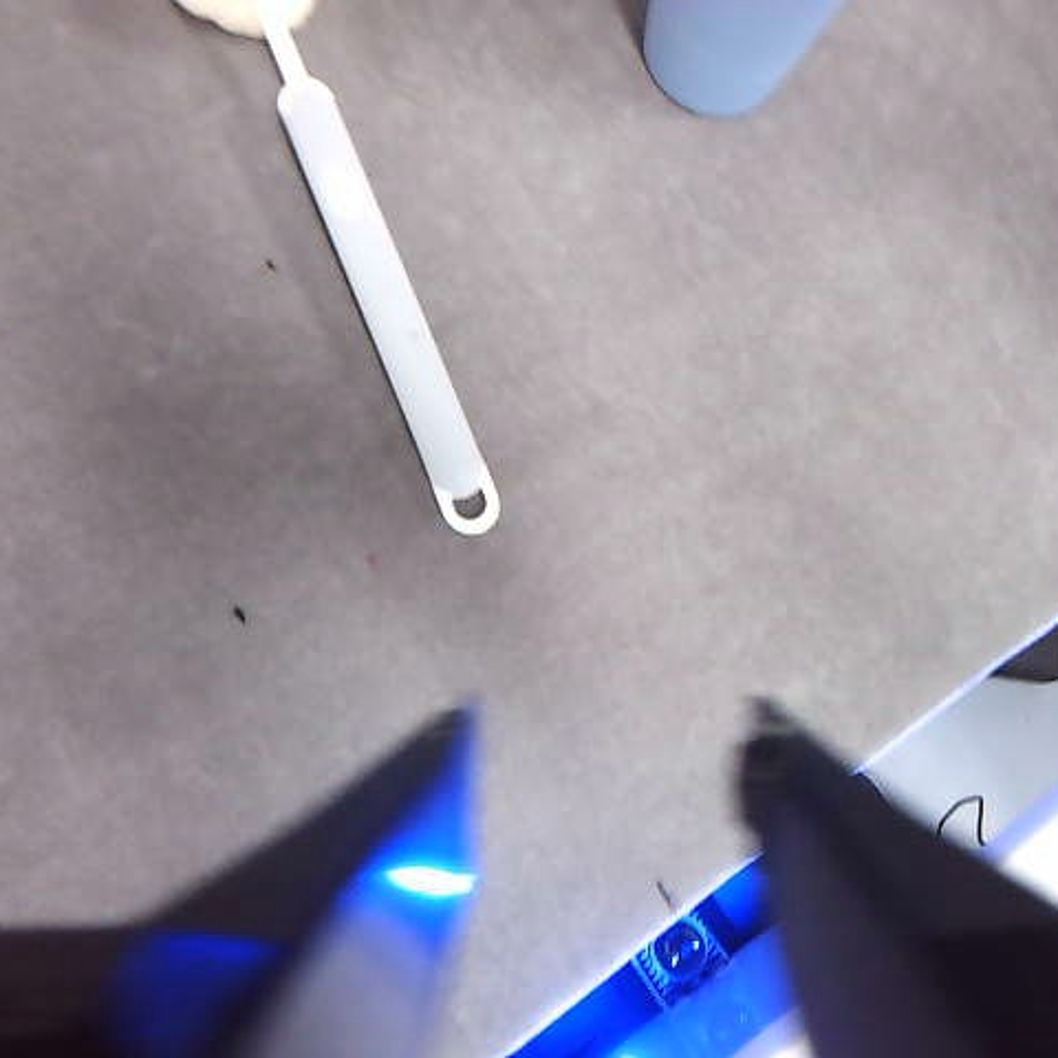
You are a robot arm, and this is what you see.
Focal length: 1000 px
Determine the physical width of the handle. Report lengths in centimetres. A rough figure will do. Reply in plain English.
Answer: Just about 2 centimeters.
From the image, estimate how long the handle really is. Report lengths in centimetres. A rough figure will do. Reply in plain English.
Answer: Around 17 centimeters, longest side.
